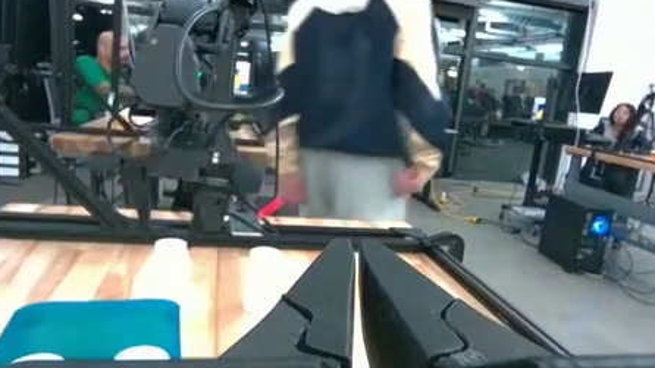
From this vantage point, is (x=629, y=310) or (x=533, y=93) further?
(x=533, y=93)

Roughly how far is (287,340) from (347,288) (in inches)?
0.76

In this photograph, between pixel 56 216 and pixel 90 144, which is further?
pixel 90 144

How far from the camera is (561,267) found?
3.139m

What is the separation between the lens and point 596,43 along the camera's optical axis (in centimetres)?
467.0

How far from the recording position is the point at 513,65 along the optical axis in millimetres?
4817

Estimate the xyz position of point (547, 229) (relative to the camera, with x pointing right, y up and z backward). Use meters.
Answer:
(1.525, -0.316, -3.314)

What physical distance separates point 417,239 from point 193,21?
1.696 feet

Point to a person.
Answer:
(360, 71)

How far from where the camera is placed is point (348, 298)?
7.6cm

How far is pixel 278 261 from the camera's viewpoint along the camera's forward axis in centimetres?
70.8

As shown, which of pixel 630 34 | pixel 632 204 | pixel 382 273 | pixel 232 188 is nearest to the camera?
pixel 382 273

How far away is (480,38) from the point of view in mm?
4735

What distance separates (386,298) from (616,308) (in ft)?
9.841

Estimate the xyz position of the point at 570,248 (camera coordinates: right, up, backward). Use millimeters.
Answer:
(1565, -416, -3070)

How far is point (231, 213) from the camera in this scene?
30.65 inches

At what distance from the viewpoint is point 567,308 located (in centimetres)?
249.5

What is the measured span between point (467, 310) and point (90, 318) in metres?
0.411
